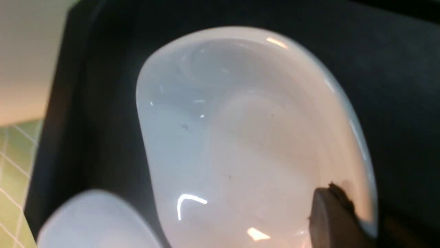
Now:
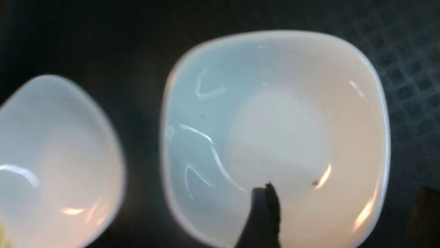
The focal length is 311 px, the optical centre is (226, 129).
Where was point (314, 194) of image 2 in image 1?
out of view
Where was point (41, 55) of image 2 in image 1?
[100, 145]
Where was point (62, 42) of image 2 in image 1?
[121, 137]
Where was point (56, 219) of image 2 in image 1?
out of view
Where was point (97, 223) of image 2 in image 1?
out of view
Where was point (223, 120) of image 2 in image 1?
out of view
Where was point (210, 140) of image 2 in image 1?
out of view
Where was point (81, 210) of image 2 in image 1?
out of view
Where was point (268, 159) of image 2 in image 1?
out of view
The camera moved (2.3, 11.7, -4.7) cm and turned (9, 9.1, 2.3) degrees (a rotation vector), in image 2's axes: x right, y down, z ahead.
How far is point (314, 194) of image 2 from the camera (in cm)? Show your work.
Same point in image 1: out of view, so can't triangulate
Estimated depth ~ 18.1 cm
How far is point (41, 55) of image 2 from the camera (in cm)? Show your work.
Same point in image 1: (100, 145)
Lens distortion: small
Corrected for the turn = (100, 145) rotated by (-9, -9.1, -2.3) degrees = (36, 205)
Shift in y = 205 - 55 = 150 px
Pixels from centre = 205 - 129 = 76 px
Depth = (focal length * move down - pixels from centre * move ahead) / shift = (311 * 11.7 - 76 * (-4.7)) / 150 = (3638.7 - (-357.2)) / 150 = 3995.9 / 150 = 26.6 cm
